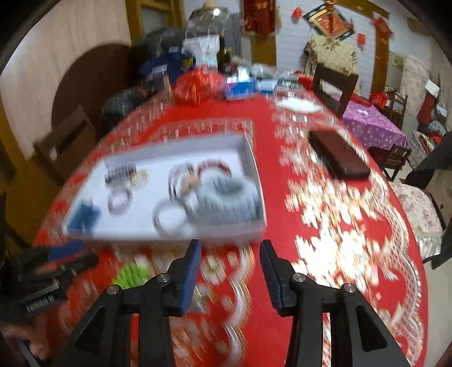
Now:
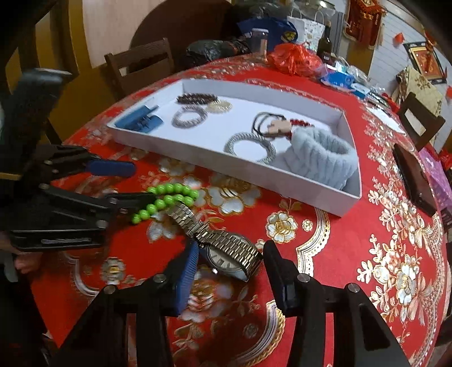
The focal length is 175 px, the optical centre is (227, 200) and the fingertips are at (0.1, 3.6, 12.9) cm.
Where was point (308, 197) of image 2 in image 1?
[225, 239]
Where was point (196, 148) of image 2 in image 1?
[133, 235]
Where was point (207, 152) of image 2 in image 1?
[141, 236]
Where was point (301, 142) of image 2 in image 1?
[203, 201]
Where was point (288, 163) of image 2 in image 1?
[203, 217]
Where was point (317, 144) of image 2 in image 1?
[215, 198]
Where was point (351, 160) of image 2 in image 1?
[247, 196]
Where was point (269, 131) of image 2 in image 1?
[182, 188]
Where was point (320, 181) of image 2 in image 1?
[230, 223]
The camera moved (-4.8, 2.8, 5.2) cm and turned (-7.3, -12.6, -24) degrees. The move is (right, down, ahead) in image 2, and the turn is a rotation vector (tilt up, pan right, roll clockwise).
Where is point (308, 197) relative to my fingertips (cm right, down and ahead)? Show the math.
Same point in image 1: (225, 239)
Lens distortion: too large to triangulate
Estimated depth: about 15.0 cm
Right of the camera: about 7.6 cm
Down from the camera: about -0.3 cm
From the fingertips = (right, down, depth) - fingertips = (7.6, -0.3, 15.0) - (0.1, 3.6, 12.9) = (7.5, -3.9, 2.1) cm
If I closed now, would that point be between the fingertips? no
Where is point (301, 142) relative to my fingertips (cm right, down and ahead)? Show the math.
Same point in image 1: (203, 201)
Lens distortion: too large to triangulate
Estimated depth: about 15.3 cm
Right of the camera: about 7.2 cm
Down from the camera: about -5.6 cm
From the fingertips = (right, down, depth) - fingertips = (7.2, -5.6, 15.3) - (0.1, 3.6, 12.9) = (7.1, -9.2, 2.4) cm
If I closed now, would that point be between the fingertips? no
